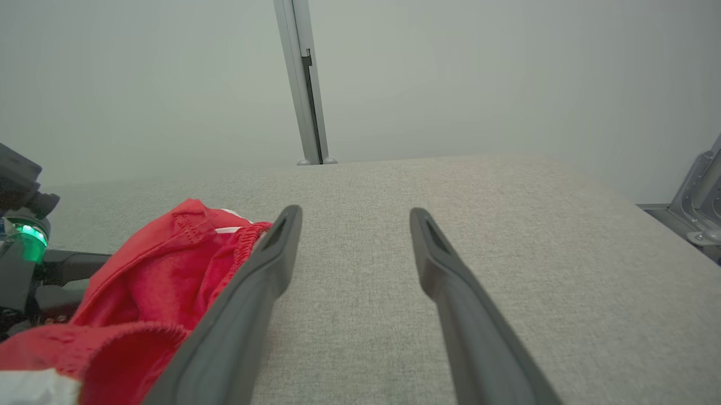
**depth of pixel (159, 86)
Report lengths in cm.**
62.7

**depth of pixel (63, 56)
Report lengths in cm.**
59.3

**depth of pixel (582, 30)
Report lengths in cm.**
53.8

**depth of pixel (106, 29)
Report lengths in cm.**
56.5

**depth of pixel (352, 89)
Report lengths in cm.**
62.3

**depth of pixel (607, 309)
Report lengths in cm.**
18.4

